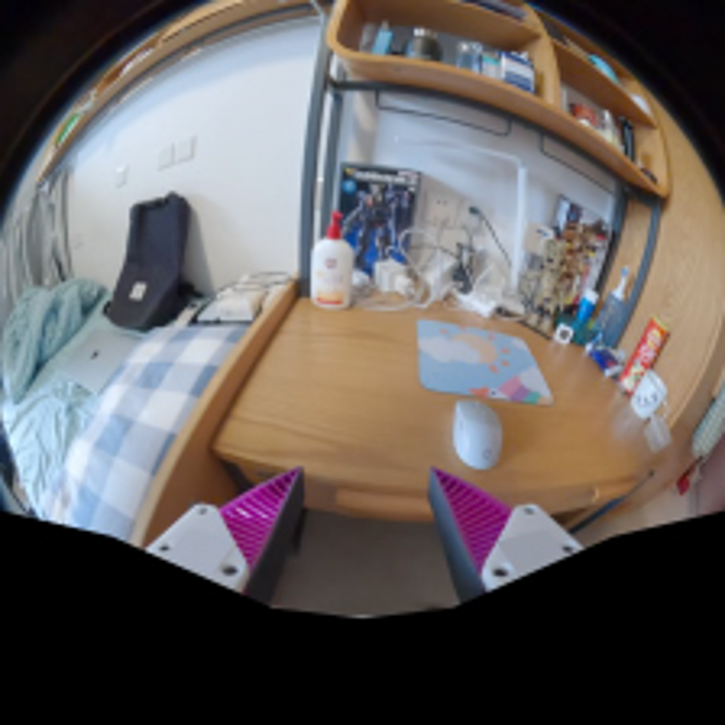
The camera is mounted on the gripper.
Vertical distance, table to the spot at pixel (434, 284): 4.9cm.
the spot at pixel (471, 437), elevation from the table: 4.1cm.
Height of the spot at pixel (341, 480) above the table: 0.0cm.
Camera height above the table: 29.5cm.
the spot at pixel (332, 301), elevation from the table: 2.3cm.
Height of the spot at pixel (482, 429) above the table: 5.2cm.
